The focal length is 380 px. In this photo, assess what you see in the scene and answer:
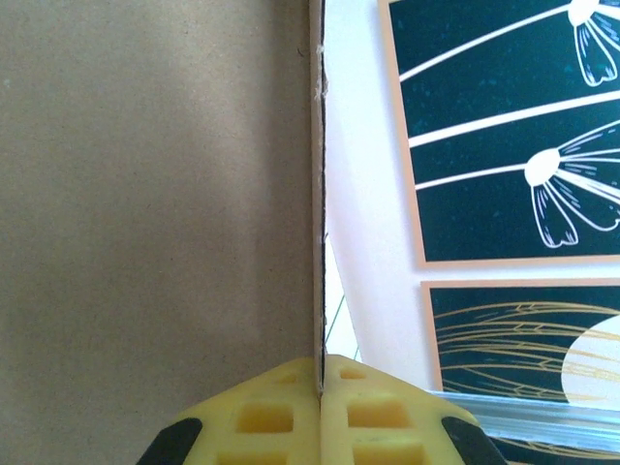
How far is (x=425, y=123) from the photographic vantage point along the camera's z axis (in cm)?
42.3

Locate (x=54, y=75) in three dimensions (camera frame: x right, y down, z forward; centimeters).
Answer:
(-8.5, -5.4, 12.7)

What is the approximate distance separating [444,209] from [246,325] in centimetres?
39.8

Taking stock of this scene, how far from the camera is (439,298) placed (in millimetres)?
532

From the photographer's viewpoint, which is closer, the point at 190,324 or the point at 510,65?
the point at 190,324

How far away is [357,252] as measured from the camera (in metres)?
0.532

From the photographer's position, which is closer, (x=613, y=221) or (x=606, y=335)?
(x=613, y=221)

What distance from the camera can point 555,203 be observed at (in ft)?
1.387

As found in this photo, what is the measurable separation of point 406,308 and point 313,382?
505mm

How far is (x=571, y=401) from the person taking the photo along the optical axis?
55.2cm

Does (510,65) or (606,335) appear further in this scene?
(606,335)

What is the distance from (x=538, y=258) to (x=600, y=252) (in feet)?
0.205

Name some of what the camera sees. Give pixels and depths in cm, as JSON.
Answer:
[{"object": "paper box", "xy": [146, 194], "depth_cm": 12.1}, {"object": "patterned wall", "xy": [504, 145], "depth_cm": 41.0}]

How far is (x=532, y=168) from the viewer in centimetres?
41.2

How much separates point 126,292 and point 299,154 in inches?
2.75

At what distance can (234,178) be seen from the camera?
117 millimetres

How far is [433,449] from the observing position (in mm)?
56

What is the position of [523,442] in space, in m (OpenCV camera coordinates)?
(0.313, 0.301, 0.555)
